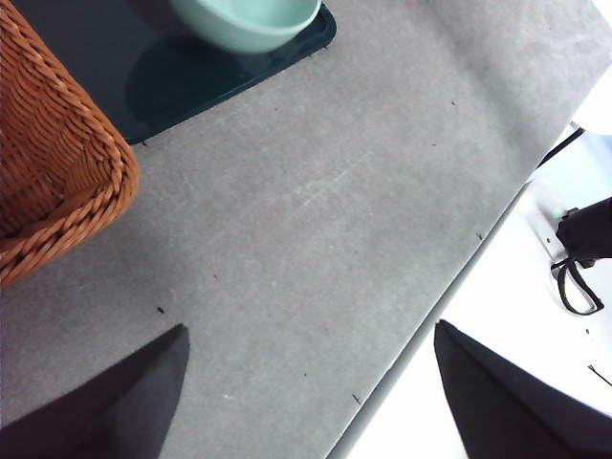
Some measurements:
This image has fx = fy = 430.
> Looking at this photo, what's the depth of the tray near column 192, row 80? Round it.
Its depth is about 0.35 meters.
